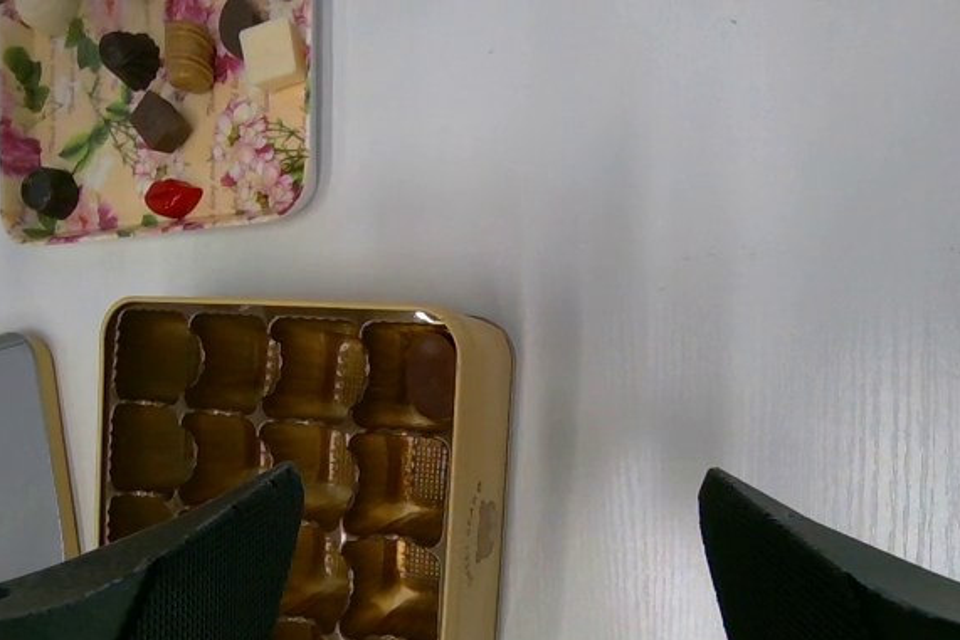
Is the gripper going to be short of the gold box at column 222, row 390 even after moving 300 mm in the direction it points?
No.
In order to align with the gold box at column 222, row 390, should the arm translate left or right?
Left.
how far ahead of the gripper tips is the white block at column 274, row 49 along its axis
240 mm.
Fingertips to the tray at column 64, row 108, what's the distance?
387 mm.
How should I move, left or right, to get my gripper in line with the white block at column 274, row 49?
Left.
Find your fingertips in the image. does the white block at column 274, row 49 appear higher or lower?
Higher.
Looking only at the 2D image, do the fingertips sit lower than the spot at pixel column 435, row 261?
Yes.
